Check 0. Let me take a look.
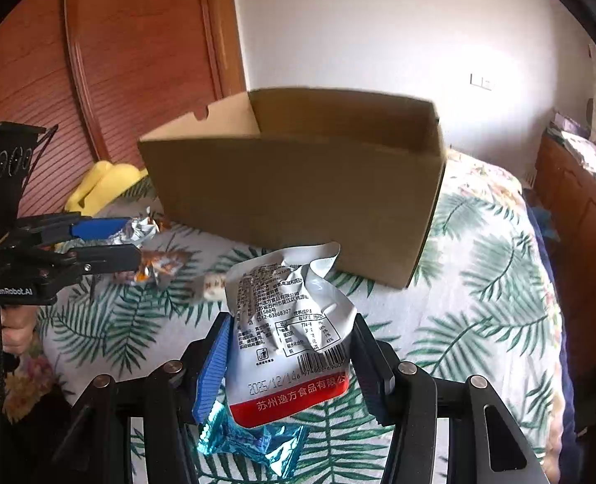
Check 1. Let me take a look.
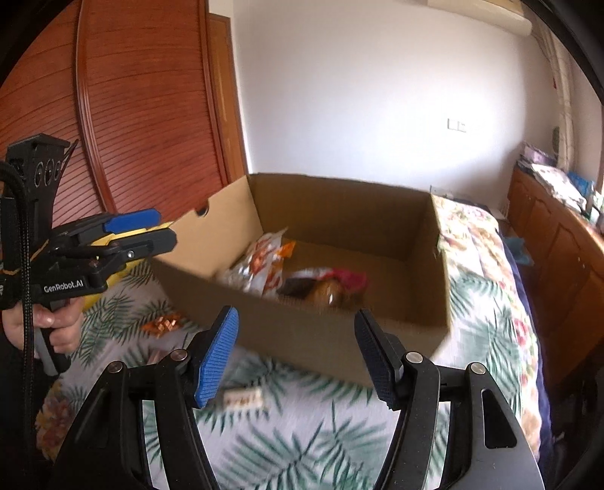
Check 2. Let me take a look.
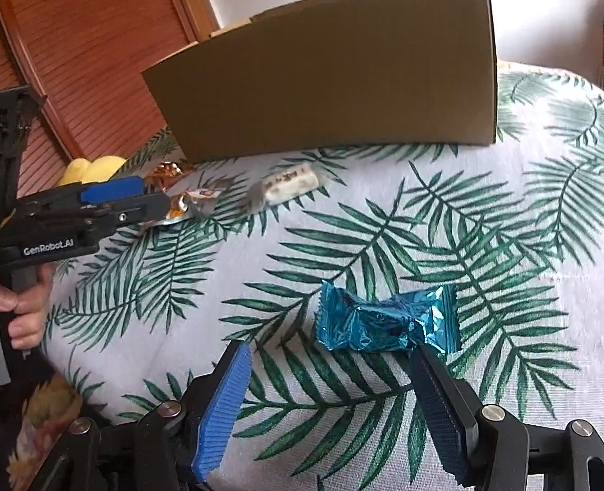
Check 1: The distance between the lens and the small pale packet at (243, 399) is 18.9 cm.
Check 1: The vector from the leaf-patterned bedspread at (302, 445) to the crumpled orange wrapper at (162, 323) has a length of 22.8 cm.
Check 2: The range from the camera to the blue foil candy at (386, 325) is 12.3 cm.
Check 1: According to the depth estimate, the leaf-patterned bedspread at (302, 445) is 15.9 cm from the camera.
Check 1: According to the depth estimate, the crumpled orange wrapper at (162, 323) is 26.4 cm from the camera.
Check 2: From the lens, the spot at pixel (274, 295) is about 17.3 cm away.
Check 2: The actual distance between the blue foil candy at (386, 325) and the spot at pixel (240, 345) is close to 5.7 cm.
